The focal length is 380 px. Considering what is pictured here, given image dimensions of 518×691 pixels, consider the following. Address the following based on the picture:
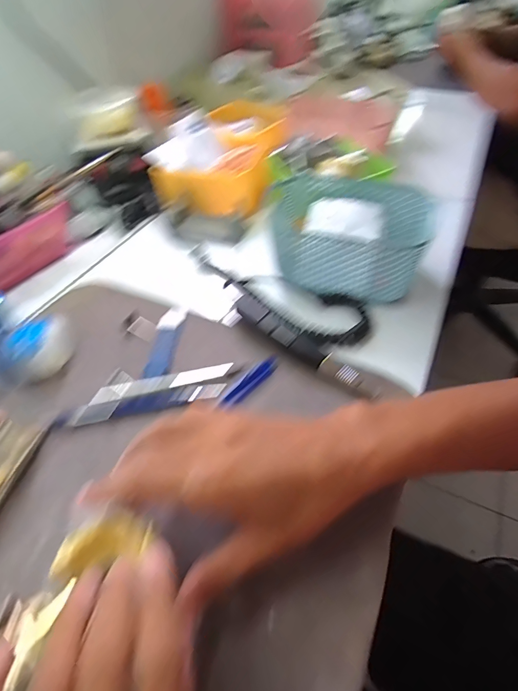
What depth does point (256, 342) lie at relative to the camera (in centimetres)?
36.2

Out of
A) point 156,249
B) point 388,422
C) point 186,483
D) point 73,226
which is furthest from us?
point 73,226

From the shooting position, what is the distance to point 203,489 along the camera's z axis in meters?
0.207

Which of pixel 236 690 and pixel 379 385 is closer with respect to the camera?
pixel 236 690

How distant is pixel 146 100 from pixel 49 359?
0.552 meters

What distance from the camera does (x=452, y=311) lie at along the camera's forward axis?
1457 millimetres

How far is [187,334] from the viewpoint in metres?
0.384

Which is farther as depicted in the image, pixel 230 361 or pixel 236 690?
pixel 230 361

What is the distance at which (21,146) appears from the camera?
0.518 m

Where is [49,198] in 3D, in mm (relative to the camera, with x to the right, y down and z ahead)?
(-252, -178, 462)

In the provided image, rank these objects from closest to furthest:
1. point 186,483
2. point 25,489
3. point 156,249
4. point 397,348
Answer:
point 186,483, point 25,489, point 397,348, point 156,249

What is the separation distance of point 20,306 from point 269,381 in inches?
11.32

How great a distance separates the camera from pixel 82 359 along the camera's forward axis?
14.34 inches

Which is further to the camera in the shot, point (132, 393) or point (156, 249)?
point (156, 249)

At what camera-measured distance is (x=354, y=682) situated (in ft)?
0.703

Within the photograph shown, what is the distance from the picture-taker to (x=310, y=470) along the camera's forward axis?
22.1 centimetres

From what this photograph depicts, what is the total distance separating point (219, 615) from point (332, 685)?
7.0 centimetres

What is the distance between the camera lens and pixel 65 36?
0.515 meters

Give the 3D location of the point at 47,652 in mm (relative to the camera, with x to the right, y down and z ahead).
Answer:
(-88, 128, 171)

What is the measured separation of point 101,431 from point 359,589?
0.216 metres

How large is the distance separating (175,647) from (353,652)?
115mm

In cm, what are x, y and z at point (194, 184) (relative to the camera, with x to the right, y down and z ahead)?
(-8.4, -21.2, 49.5)

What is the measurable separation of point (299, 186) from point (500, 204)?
750 mm
